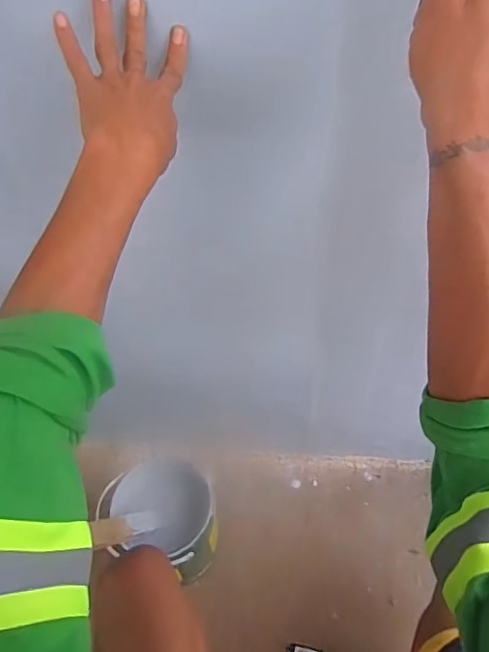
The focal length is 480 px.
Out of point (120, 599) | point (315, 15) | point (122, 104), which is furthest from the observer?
point (315, 15)

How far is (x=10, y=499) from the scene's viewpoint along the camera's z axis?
0.242 metres

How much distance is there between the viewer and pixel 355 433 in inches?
41.39

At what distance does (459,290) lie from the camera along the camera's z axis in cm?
31.3

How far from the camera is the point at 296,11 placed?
2.097 feet

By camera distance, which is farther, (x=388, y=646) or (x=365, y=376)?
(x=365, y=376)

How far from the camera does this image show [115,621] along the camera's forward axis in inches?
22.26

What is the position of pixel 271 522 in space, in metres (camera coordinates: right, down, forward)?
(0.054, 0.392, 0.965)

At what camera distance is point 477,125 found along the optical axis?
280 millimetres

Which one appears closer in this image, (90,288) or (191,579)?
(90,288)

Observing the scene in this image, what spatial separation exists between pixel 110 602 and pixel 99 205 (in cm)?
49.2

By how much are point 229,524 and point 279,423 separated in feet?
0.791

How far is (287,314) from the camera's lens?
1035 mm

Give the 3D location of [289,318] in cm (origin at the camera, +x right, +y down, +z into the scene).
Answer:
(9.6, -1.6, 103.9)

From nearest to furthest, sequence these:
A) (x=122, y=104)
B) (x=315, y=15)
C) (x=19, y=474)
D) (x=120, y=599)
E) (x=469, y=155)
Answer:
(x=19, y=474) → (x=469, y=155) → (x=122, y=104) → (x=120, y=599) → (x=315, y=15)

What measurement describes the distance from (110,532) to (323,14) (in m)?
0.787

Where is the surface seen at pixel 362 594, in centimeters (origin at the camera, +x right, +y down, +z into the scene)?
(21.0, 47.8, 86.1)

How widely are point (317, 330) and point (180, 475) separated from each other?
0.408 metres

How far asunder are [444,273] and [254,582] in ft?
2.538

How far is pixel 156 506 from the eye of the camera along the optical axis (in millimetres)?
843

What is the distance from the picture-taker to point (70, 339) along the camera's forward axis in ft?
0.914

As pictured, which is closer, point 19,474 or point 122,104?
point 19,474

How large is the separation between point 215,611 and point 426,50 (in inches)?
35.05
